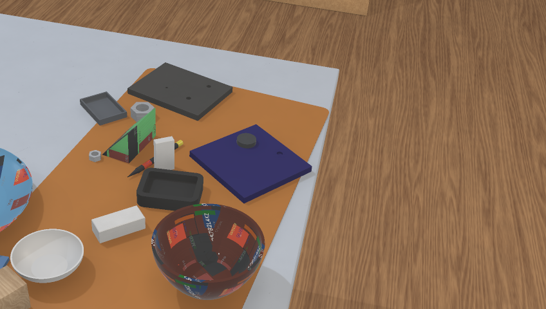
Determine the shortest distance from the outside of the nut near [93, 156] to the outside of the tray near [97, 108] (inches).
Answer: 2.9
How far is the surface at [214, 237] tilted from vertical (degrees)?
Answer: 32
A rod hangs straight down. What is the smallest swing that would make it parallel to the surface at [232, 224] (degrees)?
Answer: 20
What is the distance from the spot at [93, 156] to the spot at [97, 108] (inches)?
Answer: 5.3
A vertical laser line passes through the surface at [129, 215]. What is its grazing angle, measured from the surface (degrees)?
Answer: 90
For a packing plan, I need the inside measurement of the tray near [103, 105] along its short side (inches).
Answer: 1.7
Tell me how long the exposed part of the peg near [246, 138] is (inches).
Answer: 0.3
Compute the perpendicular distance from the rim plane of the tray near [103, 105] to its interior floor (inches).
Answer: 0.3
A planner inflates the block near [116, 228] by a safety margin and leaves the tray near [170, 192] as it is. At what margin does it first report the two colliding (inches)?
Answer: 0.8
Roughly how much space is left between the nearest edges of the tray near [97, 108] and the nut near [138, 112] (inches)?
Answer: 0.2
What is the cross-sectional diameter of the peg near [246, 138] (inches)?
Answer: 1.2
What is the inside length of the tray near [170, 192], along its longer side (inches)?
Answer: 2.7
